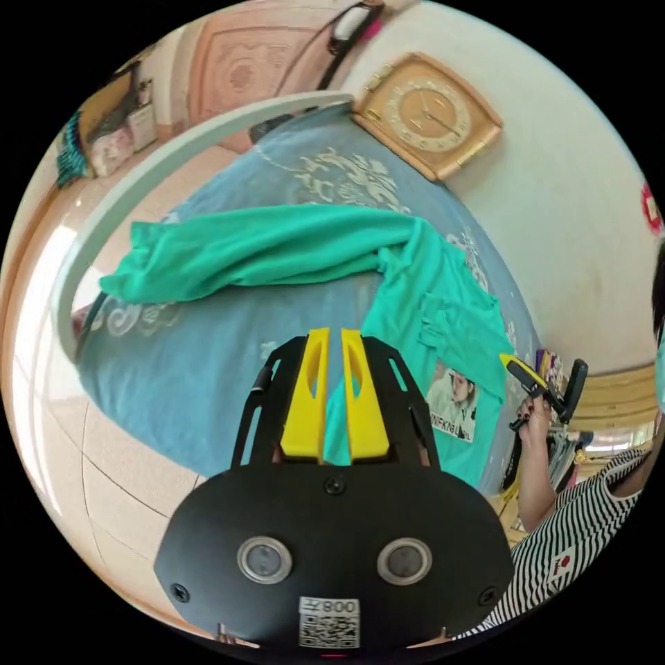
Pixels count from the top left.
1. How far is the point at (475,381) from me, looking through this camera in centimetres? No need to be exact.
around 48 cm
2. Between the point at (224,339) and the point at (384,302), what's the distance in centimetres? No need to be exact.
around 26 cm
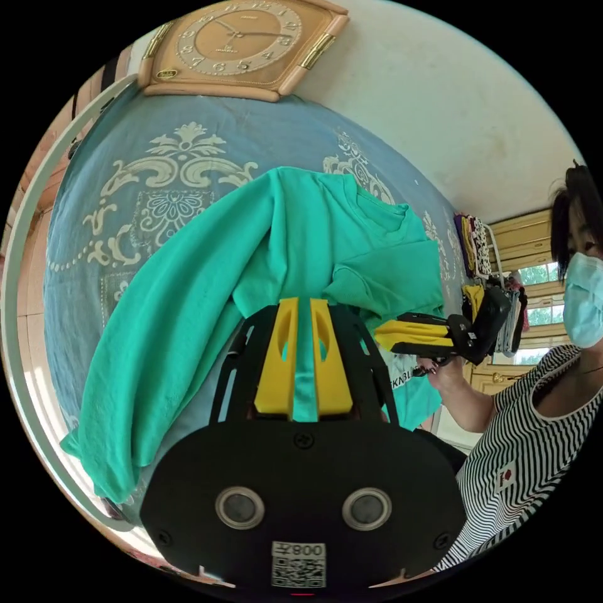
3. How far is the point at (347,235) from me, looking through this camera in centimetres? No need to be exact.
around 34 cm
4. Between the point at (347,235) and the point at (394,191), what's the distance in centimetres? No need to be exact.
around 36 cm
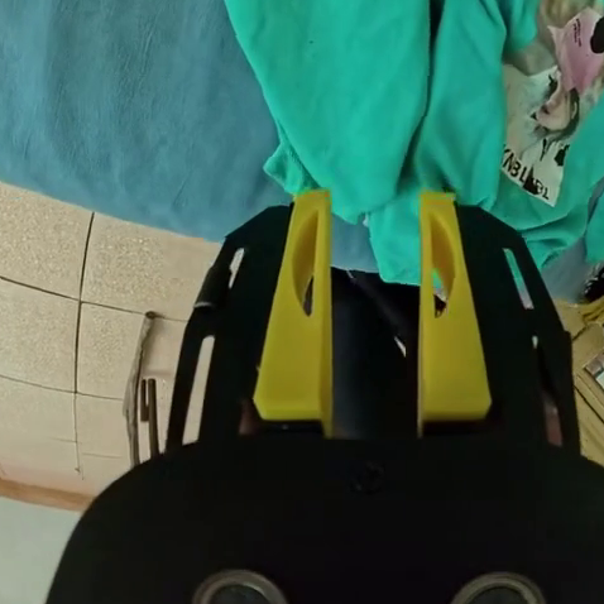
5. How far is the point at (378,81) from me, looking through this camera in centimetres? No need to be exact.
around 21 cm
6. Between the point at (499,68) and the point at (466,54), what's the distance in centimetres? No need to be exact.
around 4 cm
